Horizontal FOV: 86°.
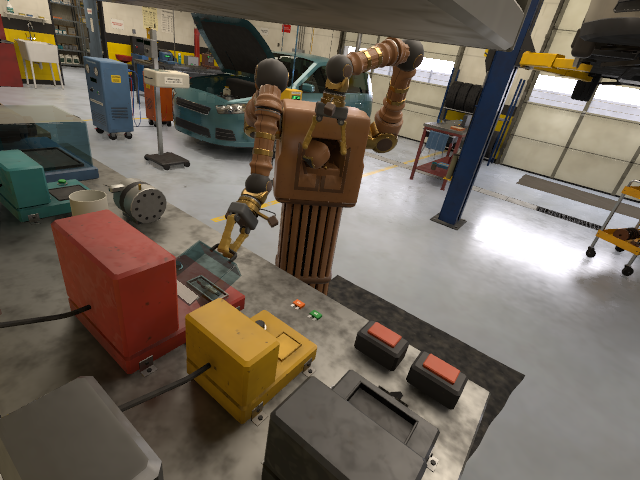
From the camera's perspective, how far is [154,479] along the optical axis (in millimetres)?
139

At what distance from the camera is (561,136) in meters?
6.994

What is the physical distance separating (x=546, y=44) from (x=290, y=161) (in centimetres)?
794.1

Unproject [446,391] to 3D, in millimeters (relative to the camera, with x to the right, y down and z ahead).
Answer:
(262, 313, 706)

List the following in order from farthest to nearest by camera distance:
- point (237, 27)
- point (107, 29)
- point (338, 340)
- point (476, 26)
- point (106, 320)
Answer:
1. point (107, 29)
2. point (237, 27)
3. point (338, 340)
4. point (106, 320)
5. point (476, 26)

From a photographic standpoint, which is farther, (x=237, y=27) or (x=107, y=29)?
(x=107, y=29)

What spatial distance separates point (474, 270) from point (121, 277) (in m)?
3.127

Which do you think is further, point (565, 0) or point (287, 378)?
point (565, 0)

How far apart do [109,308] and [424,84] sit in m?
9.074

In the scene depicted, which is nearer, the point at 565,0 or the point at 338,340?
the point at 338,340

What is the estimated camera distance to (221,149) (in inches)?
210.86

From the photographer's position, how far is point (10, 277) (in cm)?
86.5

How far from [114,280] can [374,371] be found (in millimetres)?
563

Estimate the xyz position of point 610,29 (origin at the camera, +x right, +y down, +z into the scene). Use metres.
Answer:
(1.464, -1.061, 1.721)

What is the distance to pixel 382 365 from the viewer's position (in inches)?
31.13

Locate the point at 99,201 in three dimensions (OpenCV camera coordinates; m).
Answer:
(-0.637, -0.111, 0.987)

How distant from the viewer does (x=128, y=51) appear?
8809 mm

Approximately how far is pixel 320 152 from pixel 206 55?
8.347 meters

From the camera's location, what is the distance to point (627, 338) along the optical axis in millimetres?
2578

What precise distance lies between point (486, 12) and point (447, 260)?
11.012ft

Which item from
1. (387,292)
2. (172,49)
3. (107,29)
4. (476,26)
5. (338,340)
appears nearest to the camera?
(476,26)

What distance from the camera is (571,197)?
6.140 meters

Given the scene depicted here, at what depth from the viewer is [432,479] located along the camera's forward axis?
23.26 inches
